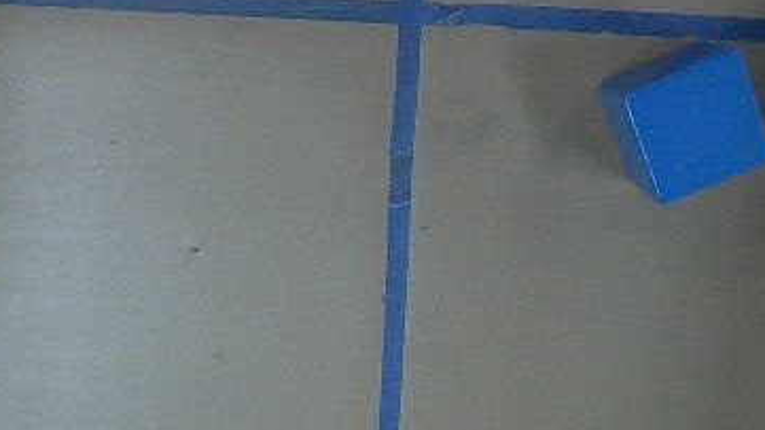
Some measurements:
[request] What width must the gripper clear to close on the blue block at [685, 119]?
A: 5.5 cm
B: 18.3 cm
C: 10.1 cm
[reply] A
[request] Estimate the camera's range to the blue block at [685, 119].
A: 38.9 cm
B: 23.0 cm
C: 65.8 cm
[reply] A
